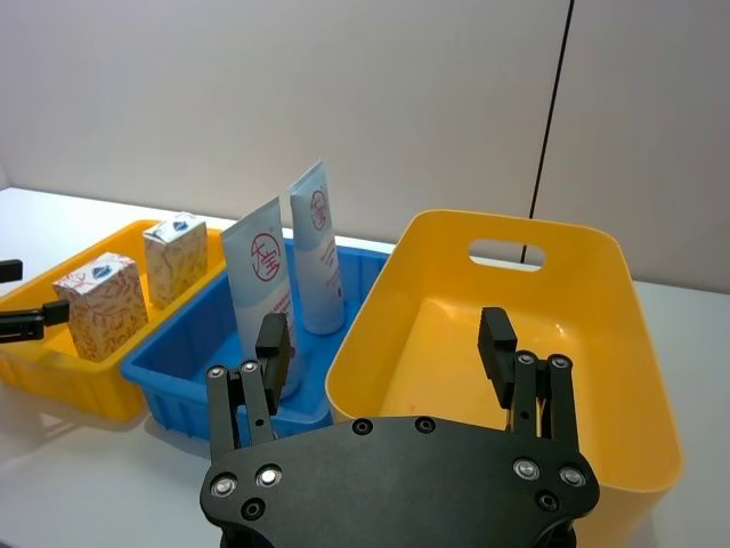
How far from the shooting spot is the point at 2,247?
668 millimetres

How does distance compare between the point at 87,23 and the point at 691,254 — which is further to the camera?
the point at 87,23

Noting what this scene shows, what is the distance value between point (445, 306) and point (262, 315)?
255 mm

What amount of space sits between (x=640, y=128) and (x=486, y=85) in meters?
0.183

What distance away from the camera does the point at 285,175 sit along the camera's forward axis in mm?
679

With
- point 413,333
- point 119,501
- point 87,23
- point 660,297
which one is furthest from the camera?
point 87,23

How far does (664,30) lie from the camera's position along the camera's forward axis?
461 mm

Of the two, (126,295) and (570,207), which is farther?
(570,207)

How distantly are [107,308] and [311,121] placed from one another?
0.369 meters

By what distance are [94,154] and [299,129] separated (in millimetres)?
399

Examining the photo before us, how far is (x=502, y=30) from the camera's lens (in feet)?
1.650

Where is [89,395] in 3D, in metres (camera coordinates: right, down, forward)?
(-0.239, 0.106, 0.382)

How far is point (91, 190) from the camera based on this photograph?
0.810m

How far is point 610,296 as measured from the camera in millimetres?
414

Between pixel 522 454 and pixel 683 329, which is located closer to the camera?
pixel 522 454

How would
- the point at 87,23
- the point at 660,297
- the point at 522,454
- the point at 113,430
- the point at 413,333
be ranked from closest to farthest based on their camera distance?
the point at 522,454 → the point at 113,430 → the point at 413,333 → the point at 660,297 → the point at 87,23

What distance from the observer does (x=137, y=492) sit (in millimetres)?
342

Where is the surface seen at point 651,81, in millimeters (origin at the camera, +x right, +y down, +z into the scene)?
(313, -209, 486)

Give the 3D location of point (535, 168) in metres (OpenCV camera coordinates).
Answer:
(0.215, -0.133, 0.570)

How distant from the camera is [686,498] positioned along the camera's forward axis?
34.0cm

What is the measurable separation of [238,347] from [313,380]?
0.096m

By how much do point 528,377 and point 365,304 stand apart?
7.70 inches

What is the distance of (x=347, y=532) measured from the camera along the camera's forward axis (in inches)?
3.89
